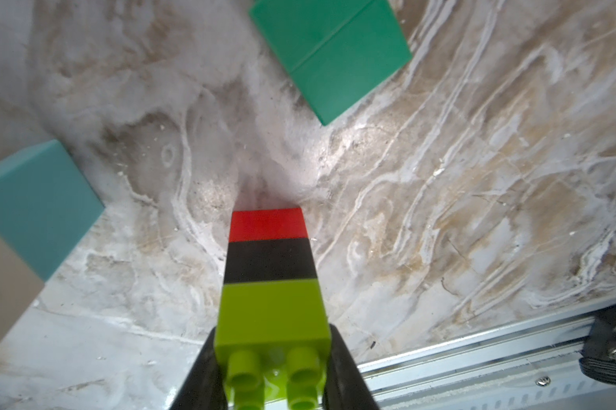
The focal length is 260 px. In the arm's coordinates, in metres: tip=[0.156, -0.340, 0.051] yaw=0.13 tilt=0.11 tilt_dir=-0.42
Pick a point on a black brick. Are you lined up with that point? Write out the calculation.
Black brick: pixel (269, 260)
Spot straight below the gripper: (267, 252)
Error right in the image ≈ -0.002 m
Error up in the image ≈ 0.024 m (as if seen from straight overhead; perspective puts the point's pixel below the landing spot)
Image right, in the arm's axes = (cos(yaw), sin(yaw)) = (cos(0.13), sin(0.13)) = (0.992, 0.130)
Image up, in the arm's axes = (-sin(yaw), cos(yaw)) = (-0.130, 0.992)
Move = error right · image right + error up · image up = -0.002 · (0.992, 0.130) + 0.024 · (-0.130, 0.992) = (-0.005, 0.024) m
Goal = tip + move = (0.156, -0.340) + (-0.005, 0.024) = (0.151, -0.316) m
Length of the move = √((-0.005)² + 0.024²) = 0.025 m
Lined up (within 0.02 m)? 0.025 ≥ 0.02, so no
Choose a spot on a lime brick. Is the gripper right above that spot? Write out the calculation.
Lime brick: pixel (272, 311)
Spot straight below the gripper: (267, 252)
Error right in the image ≈ -0.002 m
Error up in the image ≈ 0.024 m (as if seen from straight overhead; perspective puts the point's pixel below the landing spot)
Image right, in the arm's axes = (cos(yaw), sin(yaw)) = (cos(0.13), sin(0.13)) = (0.992, 0.130)
Image up, in the arm's axes = (-sin(yaw), cos(yaw)) = (-0.130, 0.992)
Move = error right · image right + error up · image up = -0.002 · (0.992, 0.130) + 0.024 · (-0.130, 0.992) = (-0.005, 0.024) m
Goal = tip + move = (0.156, -0.340) + (-0.005, 0.024) = (0.151, -0.316) m
Length of the move = √((-0.005)² + 0.024²) = 0.025 m
Lined up (within 0.02 m)? 0.025 ≥ 0.02, so no
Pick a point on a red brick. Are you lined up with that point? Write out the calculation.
Red brick: pixel (267, 223)
Spot straight below the gripper: (267, 252)
Error right in the image ≈ -0.001 m
Error up in the image ≈ 0.025 m
Image right, in the arm's axes = (cos(yaw), sin(yaw)) = (cos(0.13), sin(0.13)) = (0.992, 0.130)
Image up, in the arm's axes = (-sin(yaw), cos(yaw)) = (-0.130, 0.992)
Move = error right · image right + error up · image up = -0.001 · (0.992, 0.130) + 0.025 · (-0.130, 0.992) = (-0.004, 0.025) m
Goal = tip + move = (0.156, -0.340) + (-0.004, 0.025) = (0.152, -0.315) m
Length of the move = √((-0.004)² + 0.025²) = 0.025 m
Lined up (within 0.02 m)? 0.025 ≥ 0.02, so no
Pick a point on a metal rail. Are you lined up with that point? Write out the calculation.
Metal rail: pixel (475, 357)
Spot straight below the gripper: (267, 252)
Error right in the image ≈ 0.148 m
Error up in the image ≈ -0.103 m
Image right, in the arm's axes = (cos(yaw), sin(yaw)) = (cos(0.13), sin(0.13)) = (0.992, 0.130)
Image up, in the arm's axes = (-sin(yaw), cos(yaw)) = (-0.130, 0.992)
Move = error right · image right + error up · image up = 0.148 · (0.992, 0.130) + (-0.103) · (-0.130, 0.992) = (0.160, -0.083) m
Goal = tip + move = (0.156, -0.340) + (0.160, -0.083) = (0.316, -0.423) m
Length of the move = √(0.160² + (-0.083)²) = 0.180 m
Lined up (within 0.02 m)? 0.180 ≥ 0.02, so no
